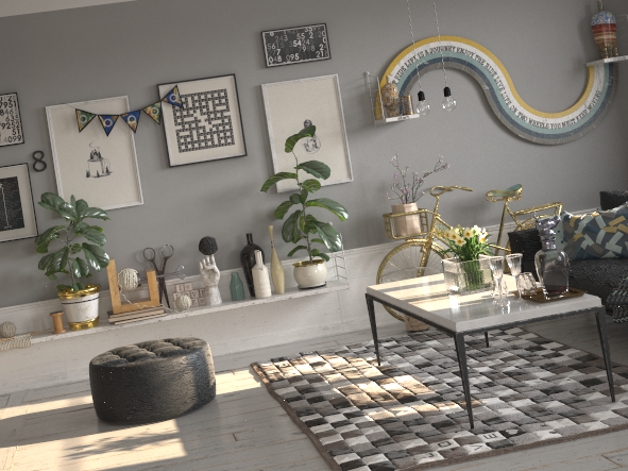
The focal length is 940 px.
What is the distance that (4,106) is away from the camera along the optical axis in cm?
640

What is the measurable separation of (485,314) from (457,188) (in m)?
2.84

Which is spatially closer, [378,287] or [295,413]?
[295,413]

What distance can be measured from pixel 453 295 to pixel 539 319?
0.70 metres

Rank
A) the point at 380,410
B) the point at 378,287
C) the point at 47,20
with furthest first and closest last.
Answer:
the point at 47,20
the point at 378,287
the point at 380,410

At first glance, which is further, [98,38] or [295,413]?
[98,38]

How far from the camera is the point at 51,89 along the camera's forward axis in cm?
649

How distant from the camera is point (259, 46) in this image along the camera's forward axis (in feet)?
22.3

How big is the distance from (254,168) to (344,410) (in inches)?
95.4

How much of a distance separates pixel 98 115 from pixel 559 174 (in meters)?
3.53

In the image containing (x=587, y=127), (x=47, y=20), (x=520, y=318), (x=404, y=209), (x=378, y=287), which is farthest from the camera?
(x=587, y=127)

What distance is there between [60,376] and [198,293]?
3.72ft

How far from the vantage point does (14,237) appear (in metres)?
6.48

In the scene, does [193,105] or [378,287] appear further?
[193,105]

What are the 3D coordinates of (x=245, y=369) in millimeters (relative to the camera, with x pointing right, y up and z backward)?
(-454, -881, -6297)

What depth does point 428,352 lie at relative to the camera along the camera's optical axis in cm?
601

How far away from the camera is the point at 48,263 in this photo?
20.4 feet

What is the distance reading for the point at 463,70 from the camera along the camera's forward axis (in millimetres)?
7137

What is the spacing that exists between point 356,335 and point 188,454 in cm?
246

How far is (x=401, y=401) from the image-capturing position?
5.03m

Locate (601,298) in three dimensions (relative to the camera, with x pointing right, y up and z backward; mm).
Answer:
(1637, -349, -5591)

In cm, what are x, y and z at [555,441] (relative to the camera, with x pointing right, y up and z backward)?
(101, -86, -416)

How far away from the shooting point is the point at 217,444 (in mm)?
4751
